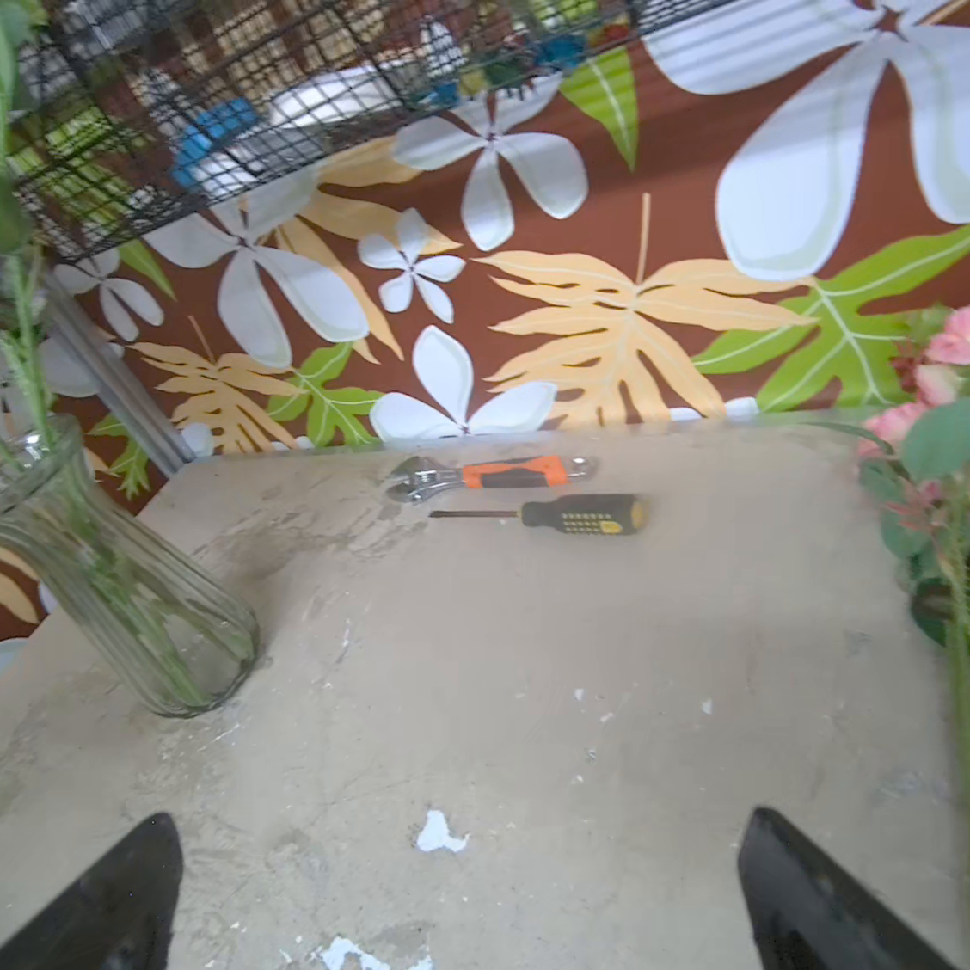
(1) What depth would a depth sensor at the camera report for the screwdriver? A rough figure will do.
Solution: 0.42 meters.
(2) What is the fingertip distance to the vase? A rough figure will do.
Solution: 0.41 meters.
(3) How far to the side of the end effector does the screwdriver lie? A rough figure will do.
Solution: Right by 0.09 meters.
